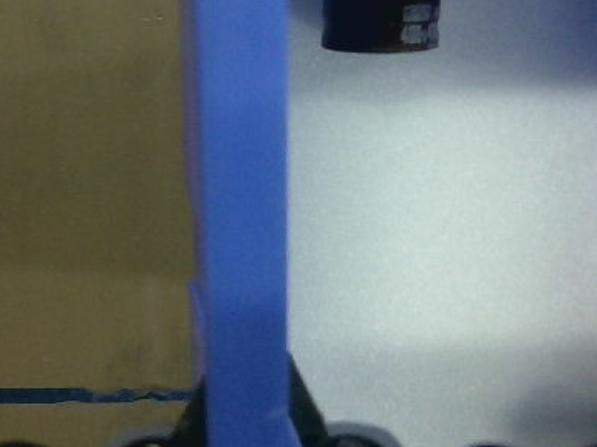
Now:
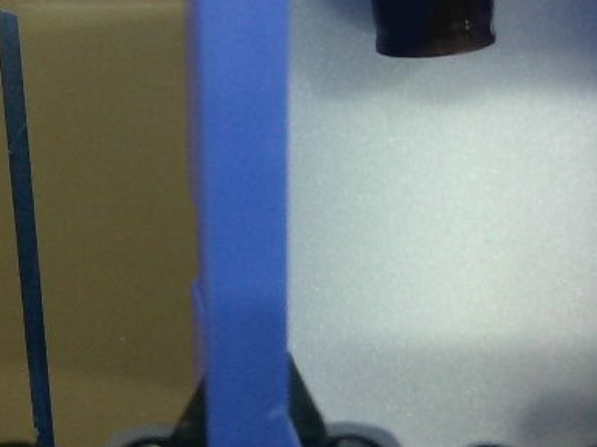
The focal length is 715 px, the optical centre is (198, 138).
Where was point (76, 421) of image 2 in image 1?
out of view
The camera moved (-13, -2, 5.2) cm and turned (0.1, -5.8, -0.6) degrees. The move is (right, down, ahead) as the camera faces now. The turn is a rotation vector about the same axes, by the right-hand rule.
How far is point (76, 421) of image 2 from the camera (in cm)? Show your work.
Same point in image 1: out of view, so can't triangulate
Estimated depth ≈ 36.9 cm
